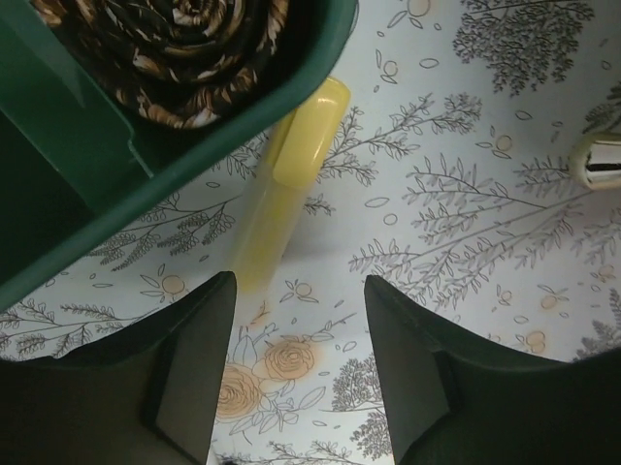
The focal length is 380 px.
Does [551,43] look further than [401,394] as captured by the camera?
Yes

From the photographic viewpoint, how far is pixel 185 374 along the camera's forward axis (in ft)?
0.29

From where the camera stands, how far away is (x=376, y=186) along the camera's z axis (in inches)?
6.93

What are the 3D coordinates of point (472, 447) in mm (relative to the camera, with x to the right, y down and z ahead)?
(28, 35, 62)

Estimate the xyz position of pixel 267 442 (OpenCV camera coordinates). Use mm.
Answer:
(-21, 124, 228)

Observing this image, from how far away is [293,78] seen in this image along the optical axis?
79 millimetres

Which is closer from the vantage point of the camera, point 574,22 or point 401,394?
point 401,394

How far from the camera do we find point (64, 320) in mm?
187

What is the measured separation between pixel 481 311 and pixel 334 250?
0.09m

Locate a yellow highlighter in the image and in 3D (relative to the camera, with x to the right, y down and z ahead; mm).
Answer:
(281, 184), at (-9, -21, 155)

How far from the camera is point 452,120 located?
168 millimetres

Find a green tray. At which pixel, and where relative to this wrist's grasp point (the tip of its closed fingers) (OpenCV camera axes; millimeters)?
[222,136], offset (-16, -39, -69)

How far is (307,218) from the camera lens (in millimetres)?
179

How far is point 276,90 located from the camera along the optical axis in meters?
0.08

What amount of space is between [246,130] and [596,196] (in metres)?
0.19

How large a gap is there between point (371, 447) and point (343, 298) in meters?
0.11

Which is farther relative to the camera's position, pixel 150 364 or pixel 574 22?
pixel 574 22

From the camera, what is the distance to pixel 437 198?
7.11 inches
